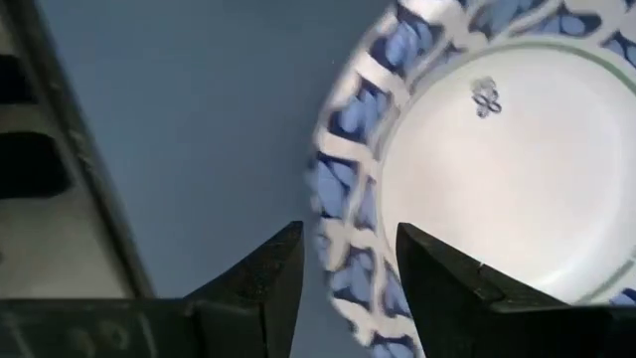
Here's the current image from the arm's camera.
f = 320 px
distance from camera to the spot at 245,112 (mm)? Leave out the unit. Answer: 149
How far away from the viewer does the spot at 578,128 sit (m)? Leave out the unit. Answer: 0.138
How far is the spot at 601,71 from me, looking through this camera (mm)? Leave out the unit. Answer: 130
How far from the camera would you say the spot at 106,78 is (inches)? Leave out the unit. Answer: 5.8
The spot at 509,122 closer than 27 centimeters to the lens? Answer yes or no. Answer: yes
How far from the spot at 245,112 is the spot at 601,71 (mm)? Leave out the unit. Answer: 152
